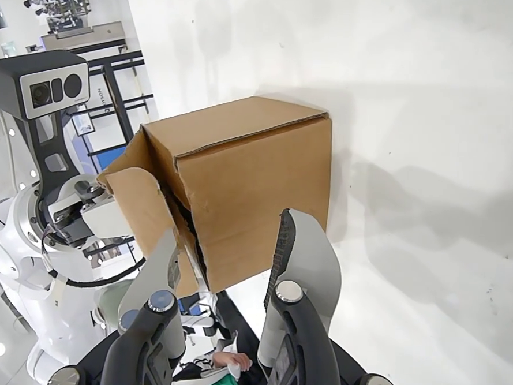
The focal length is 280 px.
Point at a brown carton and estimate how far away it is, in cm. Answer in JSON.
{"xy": [217, 172], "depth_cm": 12.5}
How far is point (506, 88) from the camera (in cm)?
6.6
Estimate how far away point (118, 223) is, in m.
0.18
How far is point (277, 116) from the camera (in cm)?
14.1
